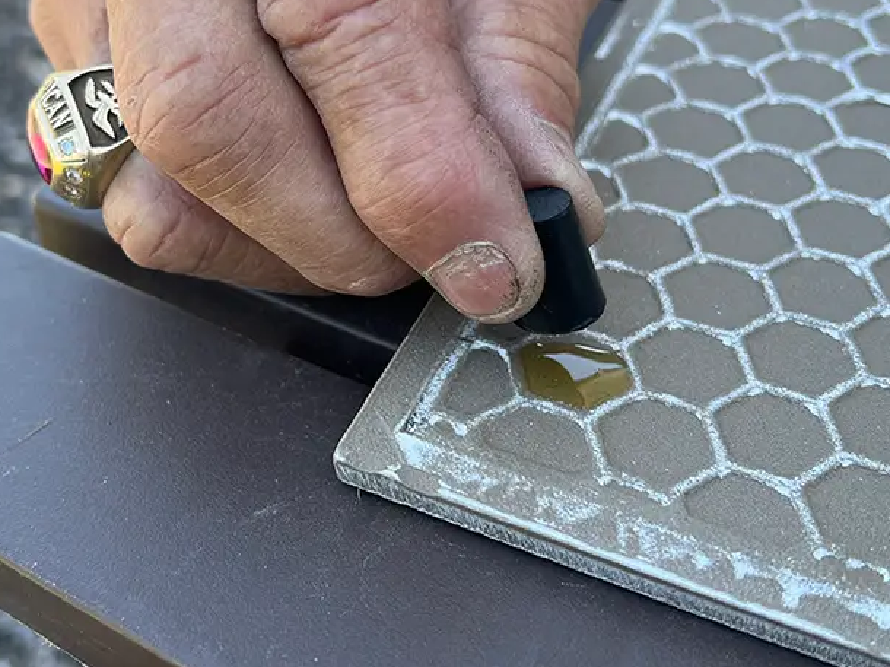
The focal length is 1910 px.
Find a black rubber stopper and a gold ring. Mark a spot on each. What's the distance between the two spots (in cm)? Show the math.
Black rubber stopper: pixel (563, 266), depth ≈ 23.1 cm
Gold ring: pixel (78, 133), depth ≈ 25.2 cm
Gap across the image ≈ 6.4 cm
Depth gap = 25.2 − 23.1 = 2.1 cm
Straight-line distance = √(gap across the image² + depth gap²) = √(6.4² + 2.1²) = 6.7 cm
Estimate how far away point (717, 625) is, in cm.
21.5
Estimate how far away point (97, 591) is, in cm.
22.4
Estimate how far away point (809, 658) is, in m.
0.211
